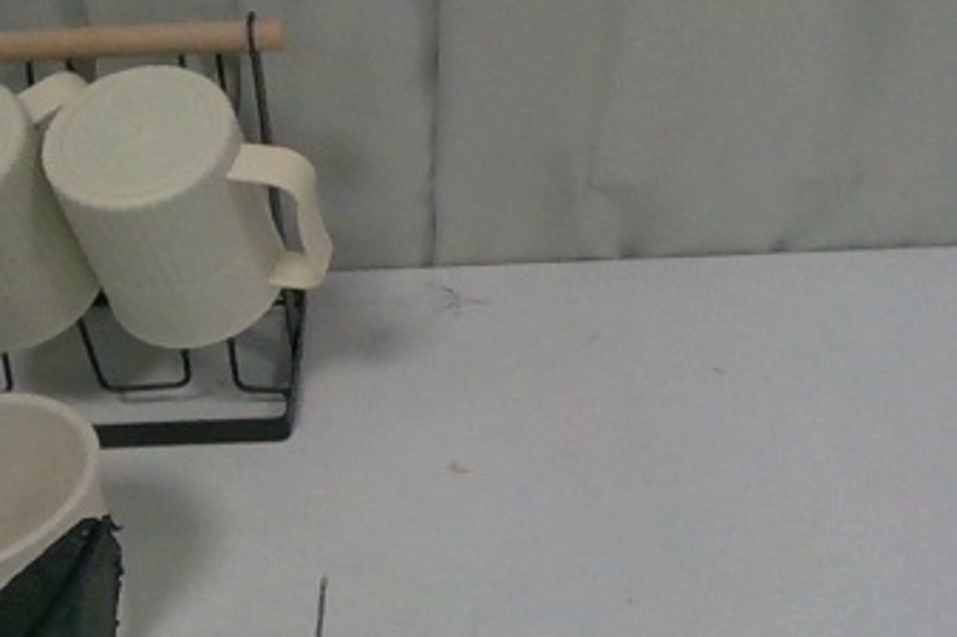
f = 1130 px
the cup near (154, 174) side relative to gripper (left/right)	left
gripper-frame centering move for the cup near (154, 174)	left: 0.12 m; down: 0.11 m
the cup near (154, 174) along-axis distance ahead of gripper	0.30 m
